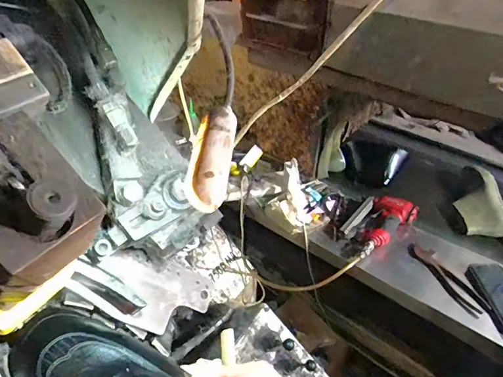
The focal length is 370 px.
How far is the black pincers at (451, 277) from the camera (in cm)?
90.0
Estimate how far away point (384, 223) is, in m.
0.980
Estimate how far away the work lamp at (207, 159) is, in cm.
23.3
